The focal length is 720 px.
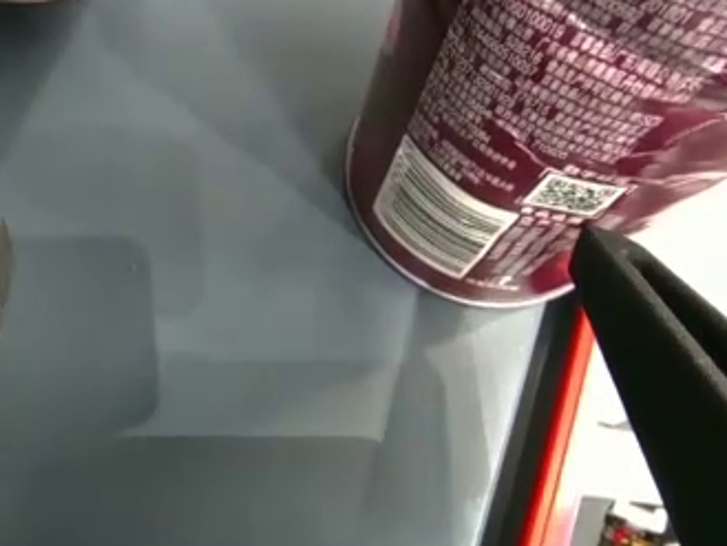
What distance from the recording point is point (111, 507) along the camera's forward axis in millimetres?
145

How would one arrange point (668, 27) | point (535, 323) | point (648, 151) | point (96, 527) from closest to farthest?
point (668, 27)
point (648, 151)
point (96, 527)
point (535, 323)

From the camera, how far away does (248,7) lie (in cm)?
19.2

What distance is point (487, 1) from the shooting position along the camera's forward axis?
10.3 cm

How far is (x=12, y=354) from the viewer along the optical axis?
0.154m

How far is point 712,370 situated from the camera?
3.95 inches

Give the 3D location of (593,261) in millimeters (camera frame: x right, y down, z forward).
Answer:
(38, -2, 129)

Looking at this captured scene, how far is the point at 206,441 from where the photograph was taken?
0.502 ft

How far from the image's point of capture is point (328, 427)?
15.8 cm

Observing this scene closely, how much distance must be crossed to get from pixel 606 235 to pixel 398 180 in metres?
0.040

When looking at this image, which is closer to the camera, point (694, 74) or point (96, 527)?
point (694, 74)

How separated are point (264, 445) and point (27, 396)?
0.054m

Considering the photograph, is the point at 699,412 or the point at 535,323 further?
the point at 535,323

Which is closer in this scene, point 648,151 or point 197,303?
point 648,151

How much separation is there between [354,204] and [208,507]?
77 millimetres

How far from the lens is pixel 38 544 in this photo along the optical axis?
0.140m

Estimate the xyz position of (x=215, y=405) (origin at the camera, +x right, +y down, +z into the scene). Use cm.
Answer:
(-3.3, 2.9, 15.6)

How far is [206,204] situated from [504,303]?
7.4cm

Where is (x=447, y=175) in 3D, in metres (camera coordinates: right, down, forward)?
(0.014, -0.017, 0.133)

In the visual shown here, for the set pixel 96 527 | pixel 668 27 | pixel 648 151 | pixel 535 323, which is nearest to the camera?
pixel 668 27

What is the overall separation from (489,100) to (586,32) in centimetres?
2.0

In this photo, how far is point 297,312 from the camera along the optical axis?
16.7cm
